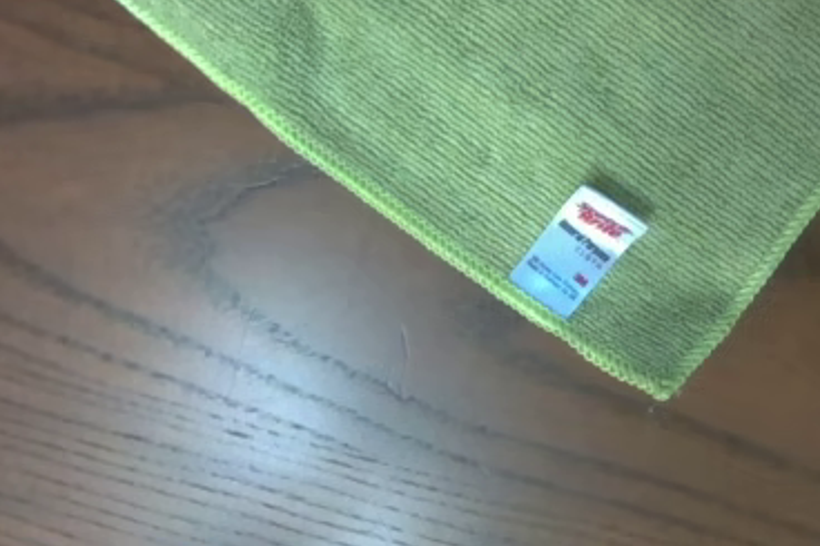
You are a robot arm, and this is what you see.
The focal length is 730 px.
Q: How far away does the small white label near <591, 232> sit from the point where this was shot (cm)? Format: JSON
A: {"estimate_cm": 20}
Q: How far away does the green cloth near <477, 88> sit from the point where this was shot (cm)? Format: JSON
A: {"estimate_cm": 20}
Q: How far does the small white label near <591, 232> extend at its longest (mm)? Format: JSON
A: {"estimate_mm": 34}
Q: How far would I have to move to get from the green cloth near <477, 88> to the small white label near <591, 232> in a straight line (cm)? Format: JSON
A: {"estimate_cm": 5}
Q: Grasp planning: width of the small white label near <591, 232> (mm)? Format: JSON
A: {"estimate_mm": 21}
